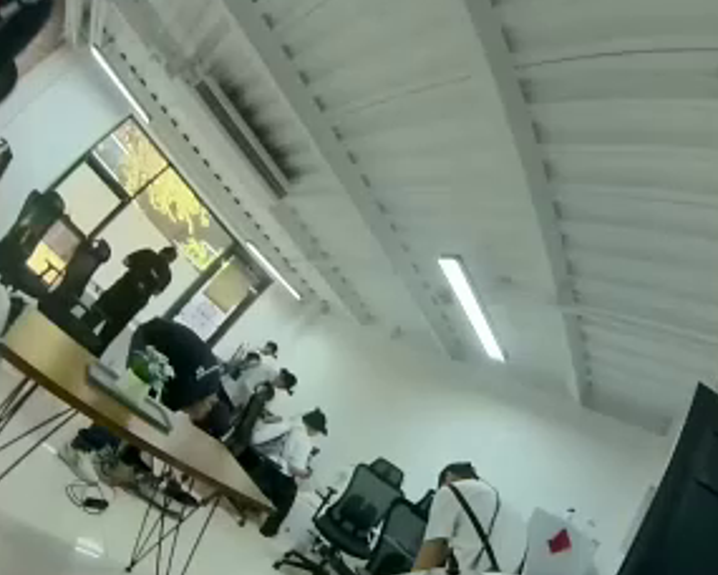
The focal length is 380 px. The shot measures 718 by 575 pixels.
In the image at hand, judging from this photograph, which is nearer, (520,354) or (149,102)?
(520,354)

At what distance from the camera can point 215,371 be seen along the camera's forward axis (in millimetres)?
2382

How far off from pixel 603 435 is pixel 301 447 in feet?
9.142

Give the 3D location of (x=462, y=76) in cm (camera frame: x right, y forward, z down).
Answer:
(52.7, 207.7, -121.8)

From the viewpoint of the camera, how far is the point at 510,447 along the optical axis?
3.256 meters

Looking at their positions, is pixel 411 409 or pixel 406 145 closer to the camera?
pixel 406 145

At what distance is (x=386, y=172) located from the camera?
320.8 cm

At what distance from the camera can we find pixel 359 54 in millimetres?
2481

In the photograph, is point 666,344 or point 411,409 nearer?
point 666,344

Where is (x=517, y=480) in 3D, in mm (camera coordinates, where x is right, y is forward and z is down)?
(1426, 2965, 1752)

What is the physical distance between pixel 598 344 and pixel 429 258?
175.6 cm

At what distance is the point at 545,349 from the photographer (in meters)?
3.281

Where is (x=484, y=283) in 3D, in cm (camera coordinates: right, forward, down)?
(111.1, 331.2, -6.1)

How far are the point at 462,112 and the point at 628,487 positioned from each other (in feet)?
10.348

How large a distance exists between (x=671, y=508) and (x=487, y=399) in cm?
341.3

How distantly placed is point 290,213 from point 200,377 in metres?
3.191

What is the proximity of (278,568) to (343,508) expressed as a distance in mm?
775

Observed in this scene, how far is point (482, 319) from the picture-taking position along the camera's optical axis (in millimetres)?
2923

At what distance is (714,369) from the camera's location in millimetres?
1889

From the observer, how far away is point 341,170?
3.353 m

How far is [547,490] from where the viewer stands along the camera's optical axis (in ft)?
8.967

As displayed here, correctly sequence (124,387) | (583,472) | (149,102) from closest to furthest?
(124,387), (583,472), (149,102)

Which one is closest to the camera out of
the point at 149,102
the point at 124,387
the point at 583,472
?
the point at 124,387
